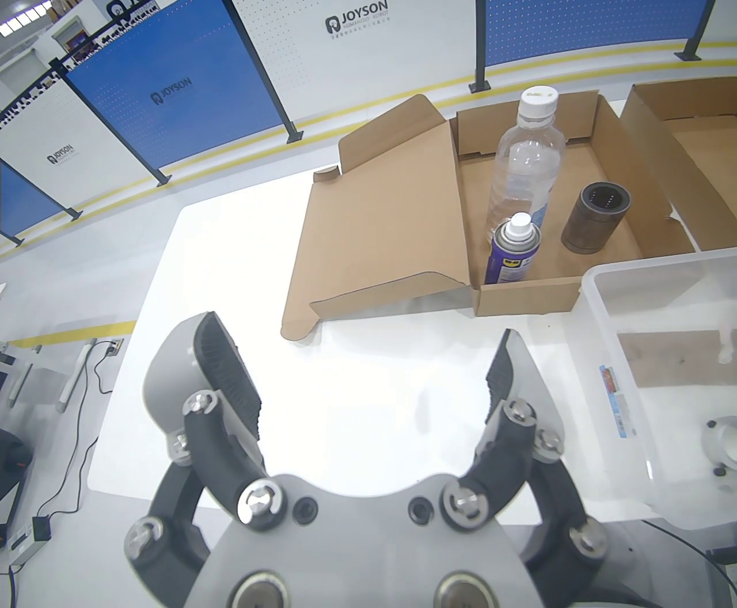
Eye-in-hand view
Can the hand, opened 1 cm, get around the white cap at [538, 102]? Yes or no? No
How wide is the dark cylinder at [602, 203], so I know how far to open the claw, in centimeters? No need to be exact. 5 cm
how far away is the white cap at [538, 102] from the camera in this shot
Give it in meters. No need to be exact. 0.21 m
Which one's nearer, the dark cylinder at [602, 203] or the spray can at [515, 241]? The spray can
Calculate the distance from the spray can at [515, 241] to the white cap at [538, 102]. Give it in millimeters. 115 mm
